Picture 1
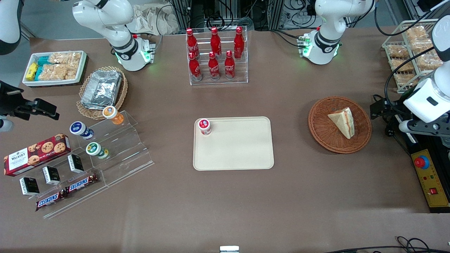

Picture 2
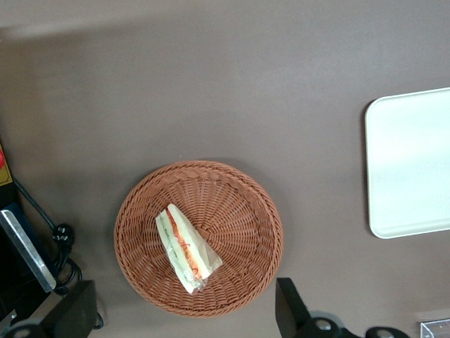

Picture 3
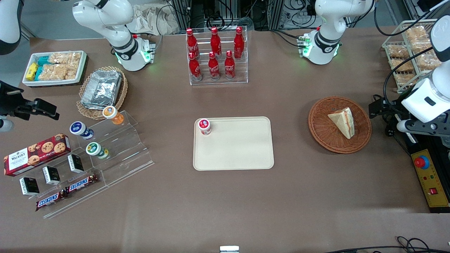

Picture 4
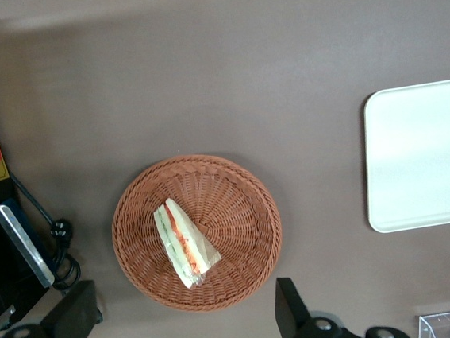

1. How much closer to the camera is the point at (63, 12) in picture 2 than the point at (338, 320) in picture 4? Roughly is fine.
12 centimeters
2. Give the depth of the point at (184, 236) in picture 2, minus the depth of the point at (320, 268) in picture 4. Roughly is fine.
-11 centimeters
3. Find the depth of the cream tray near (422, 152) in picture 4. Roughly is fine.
56 centimeters
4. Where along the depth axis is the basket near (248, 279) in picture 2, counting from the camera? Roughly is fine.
57 centimeters
